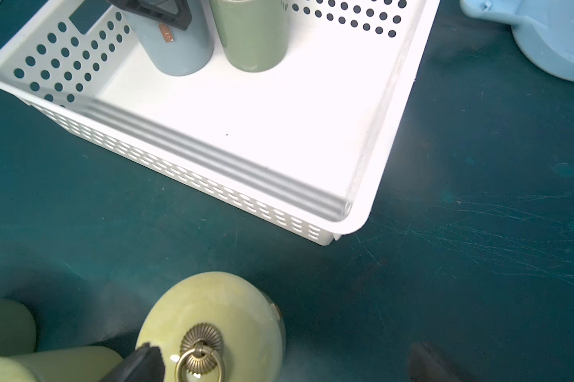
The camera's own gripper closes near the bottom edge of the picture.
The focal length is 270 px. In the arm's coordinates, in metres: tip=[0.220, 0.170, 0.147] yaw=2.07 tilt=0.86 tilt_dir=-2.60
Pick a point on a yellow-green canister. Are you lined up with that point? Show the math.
Yellow-green canister: at (213, 370)
Spot straight below the gripper: (286, 355)
Gap right in the picture ≈ -0.038 m
Gap up in the picture ≈ -0.007 m
Picture right, in the arm's axes = (cos(yaw), sin(yaw)) = (cos(2.07), sin(2.07)) = (-0.479, 0.878)
Picture up, in the arm's axes = (-sin(yaw), cos(yaw)) = (-0.878, -0.479)
Move = gap right * picture right + gap up * picture up = -0.038 * (-0.479, 0.878) + (-0.007) * (-0.878, -0.479) = (0.024, -0.030) m
Goal = tip + move = (0.220, 0.170) + (0.024, -0.030) = (0.244, 0.140) m
Distance to move = sqrt(0.024^2 + (-0.030)^2) = 0.038 m
Lined up (within 0.02 m)? 0.038 >= 0.02, so no
